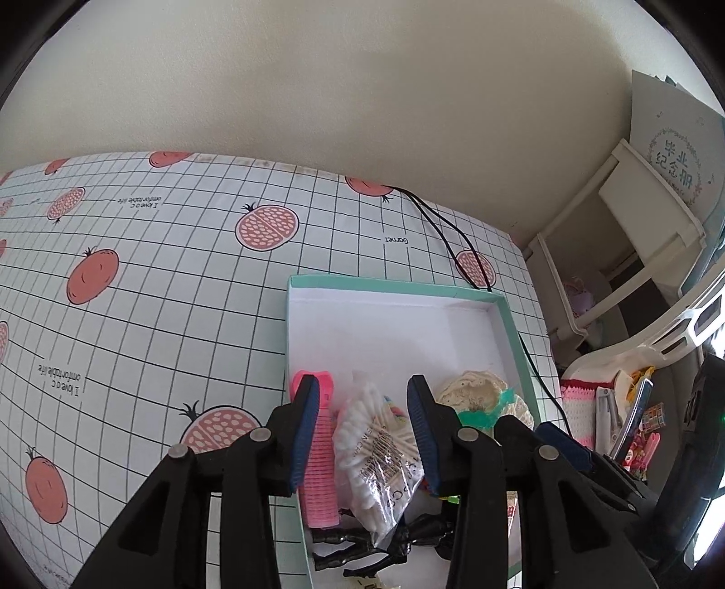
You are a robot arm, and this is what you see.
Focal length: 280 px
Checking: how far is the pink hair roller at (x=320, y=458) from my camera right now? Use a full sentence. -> The pink hair roller at (x=320, y=458) appears at a camera distance of 15.6 centimetres.
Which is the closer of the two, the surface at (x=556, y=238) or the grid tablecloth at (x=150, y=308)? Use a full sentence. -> From the camera's viewpoint, the closer of the surface at (x=556, y=238) and the grid tablecloth at (x=150, y=308) is the grid tablecloth at (x=150, y=308).
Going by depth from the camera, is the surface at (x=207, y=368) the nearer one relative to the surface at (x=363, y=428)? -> No.
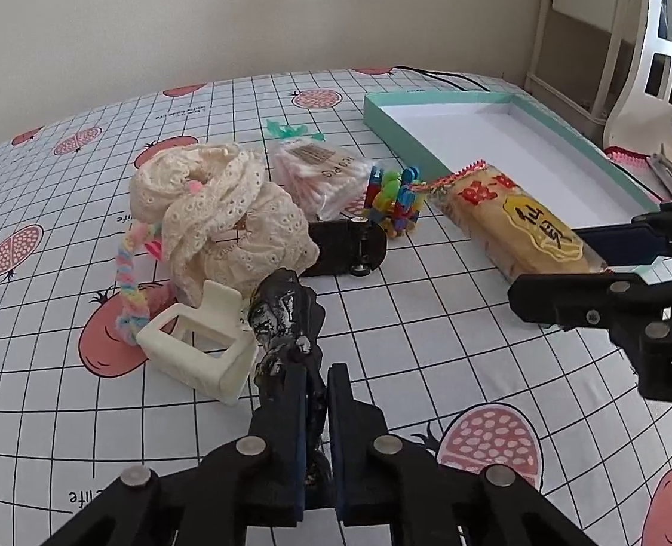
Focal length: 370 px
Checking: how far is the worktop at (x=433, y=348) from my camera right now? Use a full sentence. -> The worktop at (x=433, y=348) appears at a camera distance of 19.4 centimetres.
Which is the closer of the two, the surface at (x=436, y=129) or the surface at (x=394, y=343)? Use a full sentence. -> From the camera's viewpoint, the closer of the surface at (x=436, y=129) and the surface at (x=394, y=343) is the surface at (x=394, y=343).
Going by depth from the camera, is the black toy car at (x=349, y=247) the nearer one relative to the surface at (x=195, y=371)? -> No.
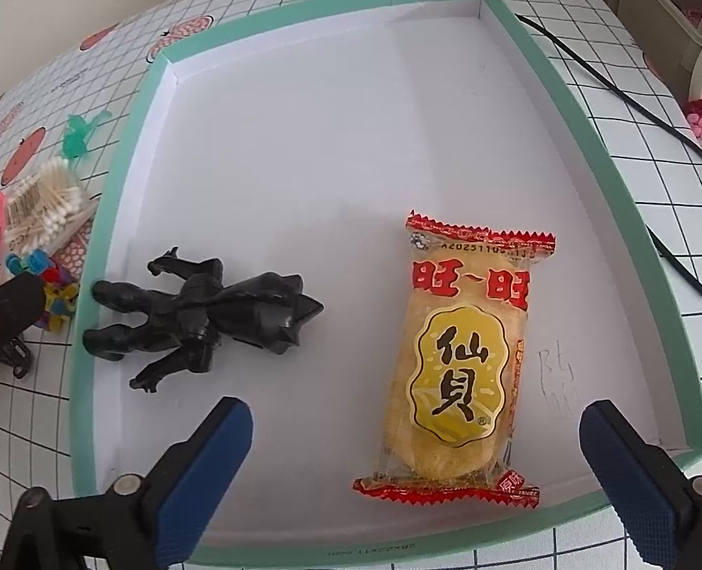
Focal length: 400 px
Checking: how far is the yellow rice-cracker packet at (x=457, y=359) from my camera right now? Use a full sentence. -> The yellow rice-cracker packet at (x=457, y=359) appears at a camera distance of 11.2 centimetres.
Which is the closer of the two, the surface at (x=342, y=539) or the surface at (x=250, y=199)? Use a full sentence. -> From the camera's viewpoint, the closer of the surface at (x=342, y=539) and the surface at (x=250, y=199) is the surface at (x=342, y=539).
